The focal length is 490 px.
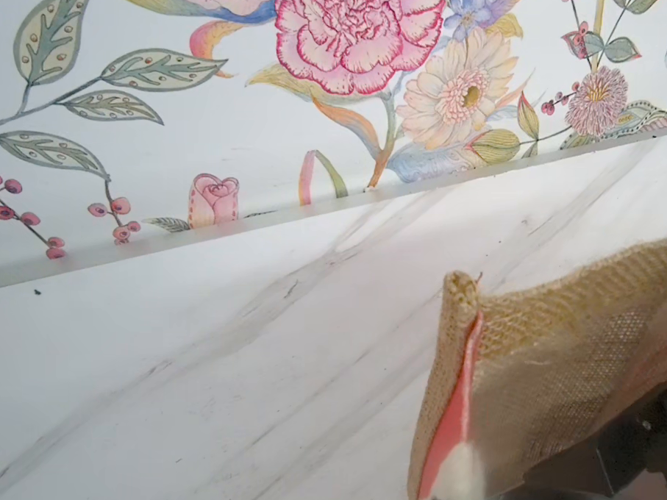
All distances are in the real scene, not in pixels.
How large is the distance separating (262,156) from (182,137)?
0.066 m

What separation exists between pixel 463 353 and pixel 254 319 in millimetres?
332

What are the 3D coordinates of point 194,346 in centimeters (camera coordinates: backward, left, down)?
(-42.6, 10.1, 7.1)

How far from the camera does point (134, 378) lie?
16.34 inches

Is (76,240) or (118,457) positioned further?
(76,240)

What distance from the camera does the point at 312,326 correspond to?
1.388ft

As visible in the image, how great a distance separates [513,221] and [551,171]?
93 millimetres

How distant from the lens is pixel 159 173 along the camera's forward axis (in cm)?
49.4

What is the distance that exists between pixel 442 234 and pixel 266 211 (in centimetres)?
18.1

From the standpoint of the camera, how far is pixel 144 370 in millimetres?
419

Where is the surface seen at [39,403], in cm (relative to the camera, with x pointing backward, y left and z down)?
(-41.3, 19.8, 10.3)

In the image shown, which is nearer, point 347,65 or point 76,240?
point 347,65

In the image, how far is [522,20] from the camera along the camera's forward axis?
1.530 ft

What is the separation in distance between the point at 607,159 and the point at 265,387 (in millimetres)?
431

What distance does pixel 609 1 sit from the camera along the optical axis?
0.469 m

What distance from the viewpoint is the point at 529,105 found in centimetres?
52.5

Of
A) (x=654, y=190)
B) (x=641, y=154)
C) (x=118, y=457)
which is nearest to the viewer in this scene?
(x=118, y=457)

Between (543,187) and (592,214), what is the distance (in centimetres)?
5.9

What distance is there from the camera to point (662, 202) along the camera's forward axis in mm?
464

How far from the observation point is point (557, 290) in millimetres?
127

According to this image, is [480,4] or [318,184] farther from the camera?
[318,184]

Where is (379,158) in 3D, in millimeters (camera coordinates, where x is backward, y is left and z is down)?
(-526, -52, -90)

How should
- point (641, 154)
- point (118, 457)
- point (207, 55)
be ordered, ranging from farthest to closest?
point (641, 154)
point (207, 55)
point (118, 457)
